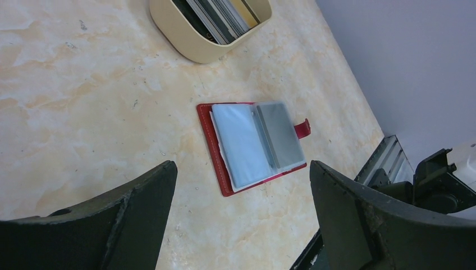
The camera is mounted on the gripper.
Measured along the approach axis, the fingertips are short of the red wallet by 4.5 inches.
The distance separating the tan tray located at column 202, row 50 from the fingertips is 6.4 inches.
Compared with the jaws, the red wallet is off to the left.
